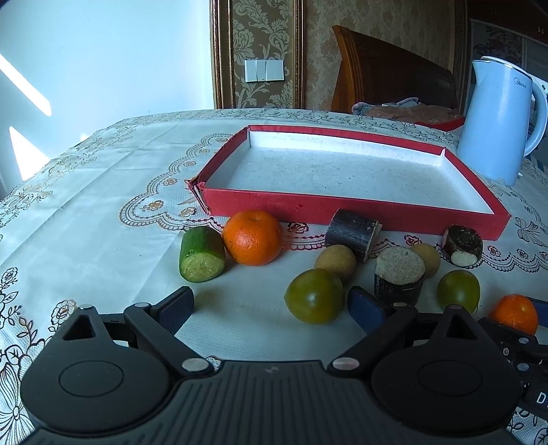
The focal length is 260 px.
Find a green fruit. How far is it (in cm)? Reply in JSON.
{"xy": [314, 297], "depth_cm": 13.3}
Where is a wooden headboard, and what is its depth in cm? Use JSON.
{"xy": [377, 73], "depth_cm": 112.5}
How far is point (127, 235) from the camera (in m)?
0.215
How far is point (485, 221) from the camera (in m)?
0.187
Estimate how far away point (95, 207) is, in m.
0.255
